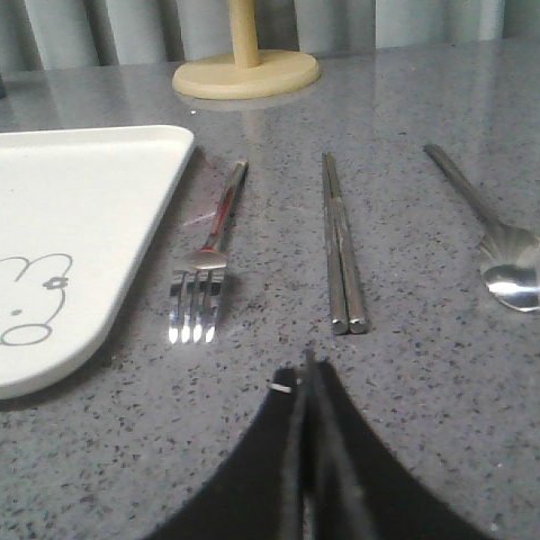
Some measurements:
1. If I stand where the camera is, which way do I move my hand to go from the spoon at (503, 242) to the silver fork at (207, 259), right or left? Answer in JSON.
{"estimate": "left"}
2. Rotate the picture 270 degrees clockwise. Does the silver fork at (207, 259) end up below or above the spoon at (503, 242)? Answer in JSON.
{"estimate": "below"}
